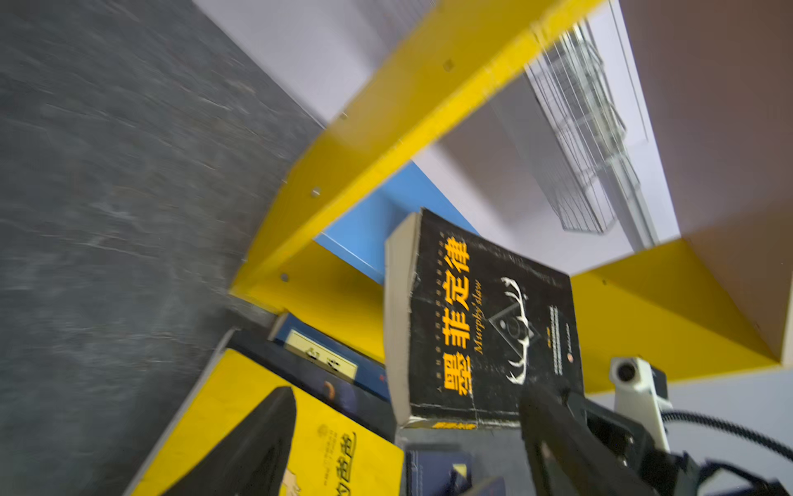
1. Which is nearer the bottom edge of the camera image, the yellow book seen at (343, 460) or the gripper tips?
the yellow book seen at (343, 460)
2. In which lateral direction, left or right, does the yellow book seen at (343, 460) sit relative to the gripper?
left
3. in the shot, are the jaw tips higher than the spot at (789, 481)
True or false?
true
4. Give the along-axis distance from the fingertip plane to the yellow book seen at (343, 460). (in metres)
0.079 m
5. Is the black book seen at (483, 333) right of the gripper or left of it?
right
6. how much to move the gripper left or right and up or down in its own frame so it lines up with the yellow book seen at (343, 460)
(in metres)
left 0.052 m / down 0.188 m
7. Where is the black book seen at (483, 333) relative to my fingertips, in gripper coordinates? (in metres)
right 0.068 m / down 0.075 m / forward 0.110 m
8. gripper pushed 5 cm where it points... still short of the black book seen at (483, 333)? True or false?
true
